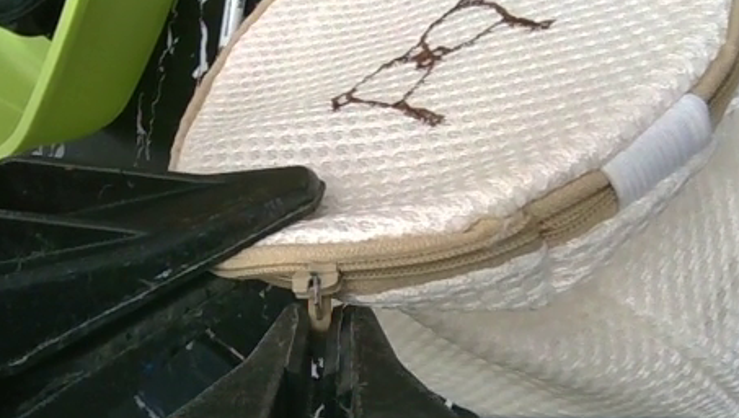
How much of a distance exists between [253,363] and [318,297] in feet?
0.114

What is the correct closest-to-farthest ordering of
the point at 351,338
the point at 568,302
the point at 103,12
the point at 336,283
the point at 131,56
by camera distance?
the point at 351,338 < the point at 336,283 < the point at 568,302 < the point at 103,12 < the point at 131,56

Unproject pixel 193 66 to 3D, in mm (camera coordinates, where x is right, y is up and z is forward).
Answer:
(-103, 83, 417)

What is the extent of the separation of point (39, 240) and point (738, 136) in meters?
0.165

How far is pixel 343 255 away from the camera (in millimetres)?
138

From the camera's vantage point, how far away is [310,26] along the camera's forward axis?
0.205 m

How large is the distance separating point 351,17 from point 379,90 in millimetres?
35

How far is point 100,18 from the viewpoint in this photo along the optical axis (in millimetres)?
369

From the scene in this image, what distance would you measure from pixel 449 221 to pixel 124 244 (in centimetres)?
6.3

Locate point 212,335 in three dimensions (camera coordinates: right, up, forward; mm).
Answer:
(-92, -75, 414)

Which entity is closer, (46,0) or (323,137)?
(323,137)

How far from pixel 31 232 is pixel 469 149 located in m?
0.093

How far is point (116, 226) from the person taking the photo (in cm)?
14.4

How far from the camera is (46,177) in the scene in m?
0.167

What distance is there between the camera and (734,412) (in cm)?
17.8

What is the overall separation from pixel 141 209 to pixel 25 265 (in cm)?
2.6

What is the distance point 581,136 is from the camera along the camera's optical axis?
139 mm

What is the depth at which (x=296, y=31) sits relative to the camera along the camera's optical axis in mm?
206

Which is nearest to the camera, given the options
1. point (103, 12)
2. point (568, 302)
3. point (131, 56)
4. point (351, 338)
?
point (351, 338)

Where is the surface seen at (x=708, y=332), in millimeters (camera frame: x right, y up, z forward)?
(80, -29, 165)

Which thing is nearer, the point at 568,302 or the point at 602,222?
the point at 602,222

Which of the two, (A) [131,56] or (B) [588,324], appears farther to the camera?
(A) [131,56]

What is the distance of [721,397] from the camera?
0.172 meters
